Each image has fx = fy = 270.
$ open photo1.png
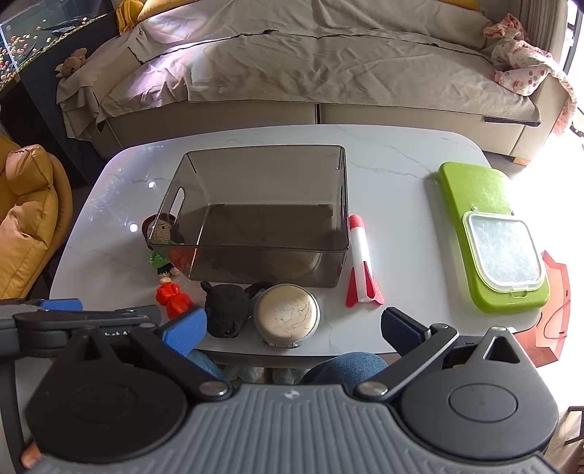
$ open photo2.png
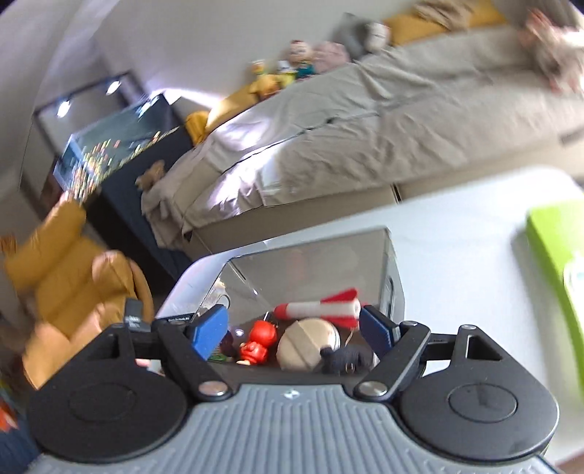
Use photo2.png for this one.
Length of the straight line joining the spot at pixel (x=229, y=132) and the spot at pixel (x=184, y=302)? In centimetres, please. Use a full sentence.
As the crow flies, the spot at pixel (x=229, y=132) to the spot at pixel (x=184, y=302) is 129.6 centimeters.
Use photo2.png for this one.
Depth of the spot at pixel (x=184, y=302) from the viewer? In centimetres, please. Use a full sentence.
The spot at pixel (x=184, y=302) appears at a camera distance of 73.9 centimeters.
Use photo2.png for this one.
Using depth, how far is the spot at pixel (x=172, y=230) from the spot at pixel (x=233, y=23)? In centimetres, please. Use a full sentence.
The direct distance between the spot at pixel (x=172, y=230) and the spot at pixel (x=233, y=23) works out to 142.6 centimeters.
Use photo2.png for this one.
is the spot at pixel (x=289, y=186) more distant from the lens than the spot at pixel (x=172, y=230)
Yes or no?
no
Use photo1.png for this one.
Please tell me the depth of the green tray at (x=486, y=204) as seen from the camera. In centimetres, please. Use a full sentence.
The picture puts the green tray at (x=486, y=204) at a depth of 48.4 centimeters.
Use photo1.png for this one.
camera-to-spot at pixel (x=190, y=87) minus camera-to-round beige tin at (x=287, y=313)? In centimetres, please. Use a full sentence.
The depth gap between the round beige tin at (x=287, y=313) and the farther spot at pixel (x=190, y=87) is 53.4 centimeters.
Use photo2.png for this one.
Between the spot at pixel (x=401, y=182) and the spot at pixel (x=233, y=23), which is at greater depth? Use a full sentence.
Of the spot at pixel (x=401, y=182) and the spot at pixel (x=233, y=23), the more remote from the camera is the spot at pixel (x=233, y=23).
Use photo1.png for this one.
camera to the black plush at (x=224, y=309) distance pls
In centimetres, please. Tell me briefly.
The black plush at (x=224, y=309) sits 39.2 centimeters from the camera.
